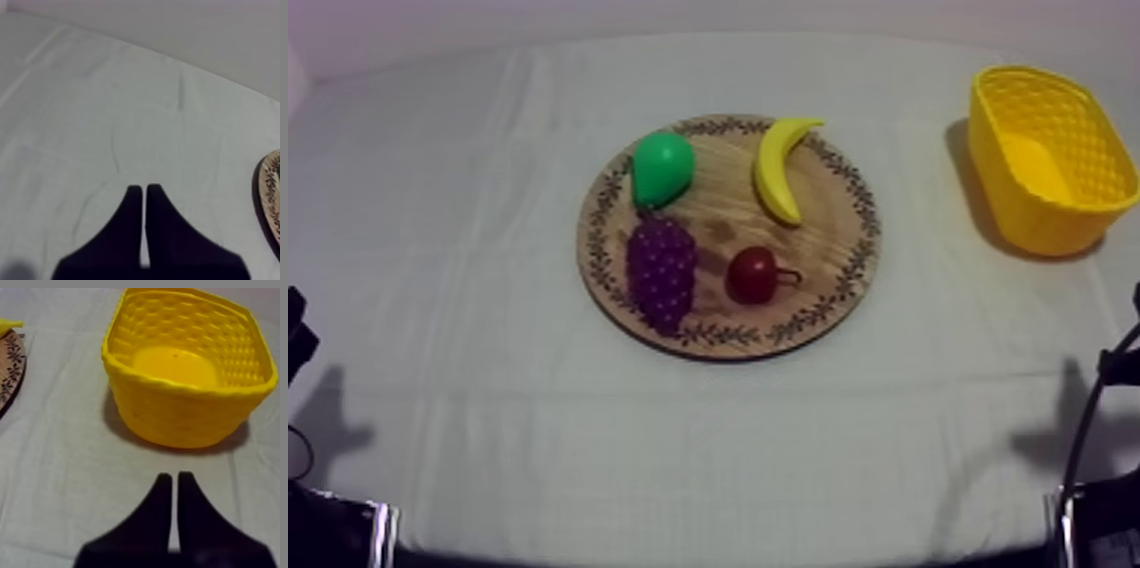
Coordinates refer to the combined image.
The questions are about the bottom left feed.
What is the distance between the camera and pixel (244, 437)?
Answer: about 13.9 in
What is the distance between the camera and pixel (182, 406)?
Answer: about 10.0 in
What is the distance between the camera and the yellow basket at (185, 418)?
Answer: about 10.7 in
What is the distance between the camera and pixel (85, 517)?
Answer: about 10.4 in
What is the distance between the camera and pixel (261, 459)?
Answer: about 13.1 in
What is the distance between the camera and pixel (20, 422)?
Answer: about 12.8 in
